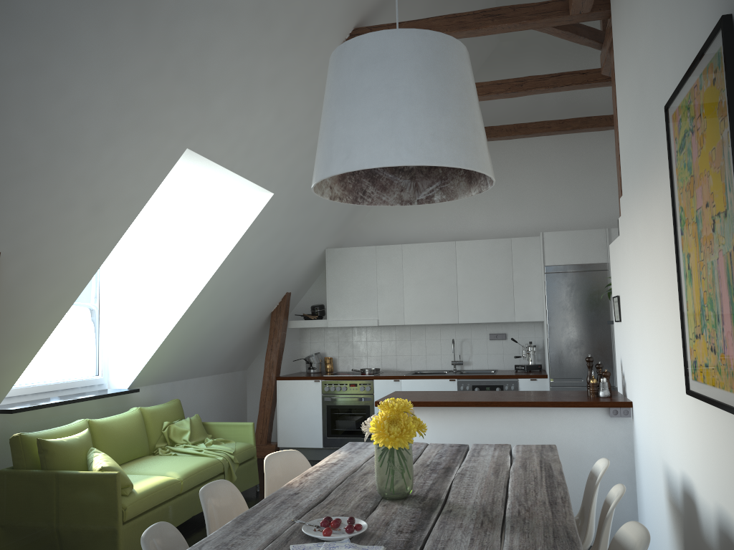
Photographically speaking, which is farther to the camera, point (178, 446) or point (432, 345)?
point (432, 345)

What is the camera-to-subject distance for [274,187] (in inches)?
210

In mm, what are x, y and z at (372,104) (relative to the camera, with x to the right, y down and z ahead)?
(18, -580, 2166)

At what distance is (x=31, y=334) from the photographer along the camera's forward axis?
398cm

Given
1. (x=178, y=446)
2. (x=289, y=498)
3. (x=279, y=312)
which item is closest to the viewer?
(x=289, y=498)

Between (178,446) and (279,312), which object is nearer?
(178,446)

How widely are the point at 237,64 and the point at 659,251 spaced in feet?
8.56

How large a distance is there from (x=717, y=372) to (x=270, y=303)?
5.46m

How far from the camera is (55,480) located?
12.7ft

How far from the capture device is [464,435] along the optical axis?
14.1 feet

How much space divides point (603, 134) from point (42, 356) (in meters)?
22.9

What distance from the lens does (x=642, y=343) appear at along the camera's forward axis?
3586mm

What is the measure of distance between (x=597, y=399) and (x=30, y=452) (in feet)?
12.0

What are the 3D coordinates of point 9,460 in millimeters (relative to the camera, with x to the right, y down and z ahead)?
(-2413, 1256, 4293)

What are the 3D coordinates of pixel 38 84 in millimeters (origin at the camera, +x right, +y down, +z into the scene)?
(-1462, -850, 2828)

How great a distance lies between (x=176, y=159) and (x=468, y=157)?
2407 millimetres

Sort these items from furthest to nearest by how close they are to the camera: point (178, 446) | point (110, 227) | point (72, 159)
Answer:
point (178, 446) → point (110, 227) → point (72, 159)

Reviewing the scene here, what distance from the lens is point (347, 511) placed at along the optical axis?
2.23 metres

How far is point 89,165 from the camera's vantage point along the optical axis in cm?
342

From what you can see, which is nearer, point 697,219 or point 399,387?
point 697,219

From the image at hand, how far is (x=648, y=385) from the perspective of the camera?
3.47 m

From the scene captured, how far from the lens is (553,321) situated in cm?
639

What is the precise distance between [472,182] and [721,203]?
92 centimetres
